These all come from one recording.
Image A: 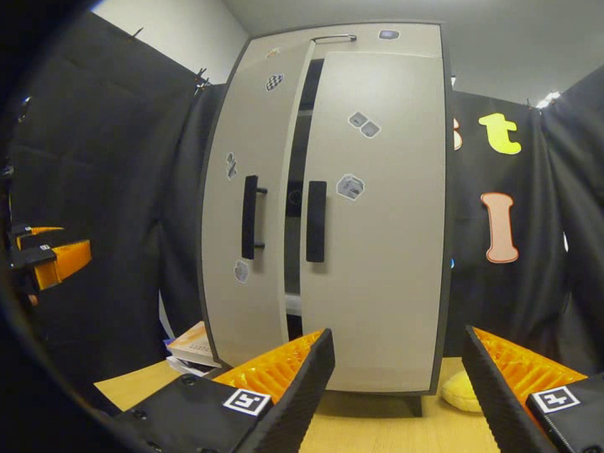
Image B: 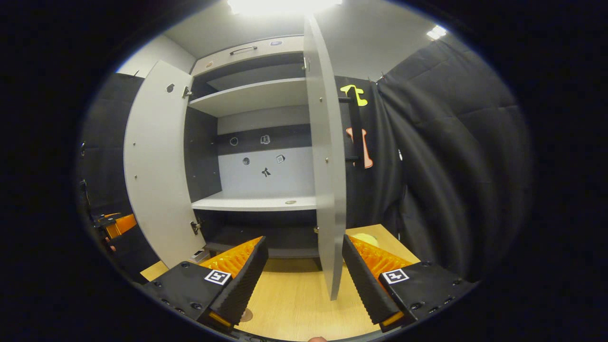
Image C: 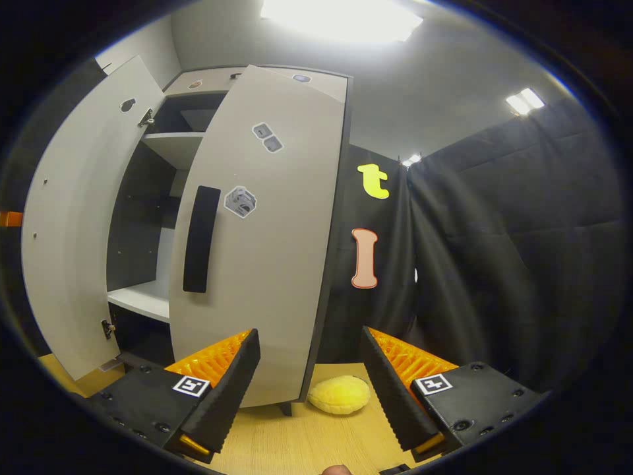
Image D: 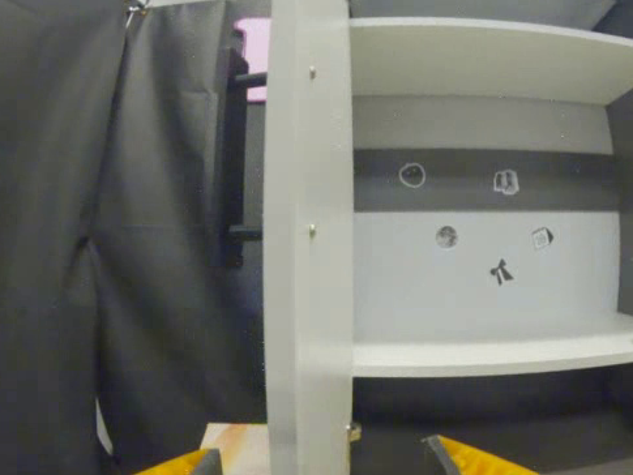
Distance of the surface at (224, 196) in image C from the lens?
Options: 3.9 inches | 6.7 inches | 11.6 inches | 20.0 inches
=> 11.6 inches
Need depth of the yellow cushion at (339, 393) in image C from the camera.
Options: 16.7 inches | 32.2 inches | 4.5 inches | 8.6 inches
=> 16.7 inches
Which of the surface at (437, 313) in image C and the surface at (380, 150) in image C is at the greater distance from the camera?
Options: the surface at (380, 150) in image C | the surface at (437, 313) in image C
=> the surface at (380, 150) in image C
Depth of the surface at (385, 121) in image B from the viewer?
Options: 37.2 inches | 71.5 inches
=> 37.2 inches
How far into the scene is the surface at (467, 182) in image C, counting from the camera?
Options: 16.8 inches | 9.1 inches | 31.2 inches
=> 31.2 inches
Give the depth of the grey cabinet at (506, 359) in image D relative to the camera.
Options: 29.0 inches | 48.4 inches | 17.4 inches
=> 17.4 inches
